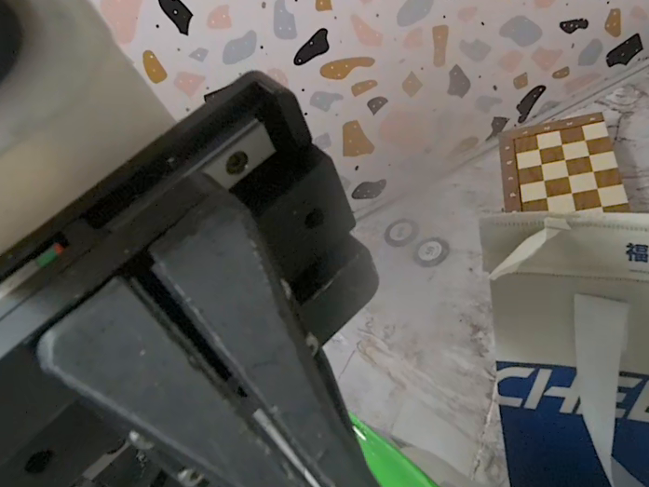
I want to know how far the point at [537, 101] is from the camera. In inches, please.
about 32.8 in
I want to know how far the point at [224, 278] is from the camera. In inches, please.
about 4.7 in
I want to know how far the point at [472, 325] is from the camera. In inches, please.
about 23.5 in
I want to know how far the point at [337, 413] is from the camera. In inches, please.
about 4.4 in
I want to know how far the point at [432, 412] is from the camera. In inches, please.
about 21.8 in
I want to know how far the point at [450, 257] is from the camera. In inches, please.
about 26.2 in
